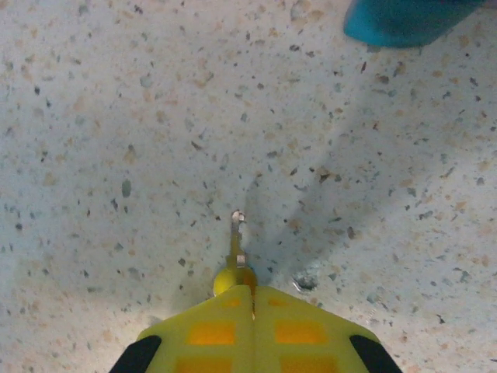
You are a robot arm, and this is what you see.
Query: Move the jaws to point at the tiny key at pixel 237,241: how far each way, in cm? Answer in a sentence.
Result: The lateral and vertical move bringing the gripper in line with the tiny key at pixel 237,241 is 0.5 cm left and 1.5 cm up.
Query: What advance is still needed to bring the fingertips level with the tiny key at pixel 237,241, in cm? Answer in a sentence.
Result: To be level with the tiny key at pixel 237,241, the gripper must still advance 1.1 cm.
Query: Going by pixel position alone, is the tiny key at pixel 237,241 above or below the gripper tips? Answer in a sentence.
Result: In the photo, the tiny key at pixel 237,241 is above the gripper tips.
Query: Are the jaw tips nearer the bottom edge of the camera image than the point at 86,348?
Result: No.
